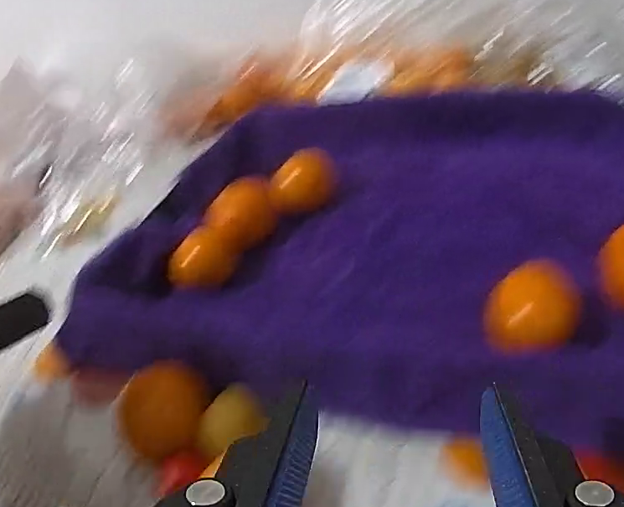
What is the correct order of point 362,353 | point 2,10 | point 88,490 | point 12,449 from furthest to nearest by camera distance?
point 2,10, point 12,449, point 88,490, point 362,353

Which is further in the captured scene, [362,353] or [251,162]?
[251,162]

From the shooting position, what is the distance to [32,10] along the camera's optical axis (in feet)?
2.095

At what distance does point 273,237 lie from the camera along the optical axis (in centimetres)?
29.7

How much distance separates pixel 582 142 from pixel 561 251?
3.85 inches

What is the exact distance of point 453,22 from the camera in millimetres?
380

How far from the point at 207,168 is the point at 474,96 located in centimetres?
17.9

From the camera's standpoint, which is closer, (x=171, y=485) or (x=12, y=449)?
(x=171, y=485)

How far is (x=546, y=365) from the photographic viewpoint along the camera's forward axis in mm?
139

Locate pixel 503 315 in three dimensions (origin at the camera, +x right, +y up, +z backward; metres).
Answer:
(0.067, -0.022, -0.172)

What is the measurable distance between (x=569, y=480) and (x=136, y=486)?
0.178 m

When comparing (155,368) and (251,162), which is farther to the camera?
(251,162)

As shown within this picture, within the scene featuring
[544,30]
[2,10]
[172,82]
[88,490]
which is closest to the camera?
[88,490]

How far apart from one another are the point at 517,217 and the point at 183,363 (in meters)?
0.173

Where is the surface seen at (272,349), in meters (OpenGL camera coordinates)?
(-0.015, -0.035, -0.187)

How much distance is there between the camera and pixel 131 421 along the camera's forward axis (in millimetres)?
188

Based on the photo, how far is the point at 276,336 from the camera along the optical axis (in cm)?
18.6

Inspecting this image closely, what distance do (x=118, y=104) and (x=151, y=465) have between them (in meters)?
0.350

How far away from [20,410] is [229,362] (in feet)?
0.511

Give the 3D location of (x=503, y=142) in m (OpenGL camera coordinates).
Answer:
(0.116, 0.069, -0.297)

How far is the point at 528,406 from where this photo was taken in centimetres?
14.7

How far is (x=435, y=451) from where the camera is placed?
0.169m

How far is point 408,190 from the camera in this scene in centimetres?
29.3
